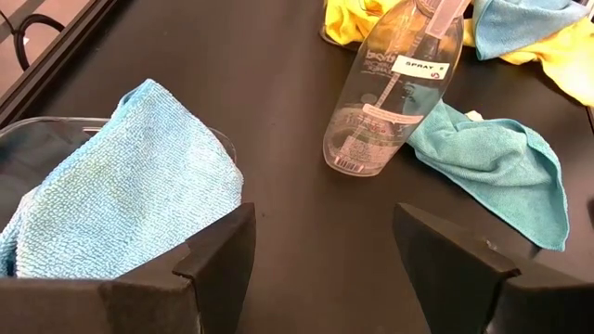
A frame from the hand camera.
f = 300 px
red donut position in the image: Red donut not visible.
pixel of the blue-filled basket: x=28, y=131
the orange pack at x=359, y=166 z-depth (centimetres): Can't see any orange pack.
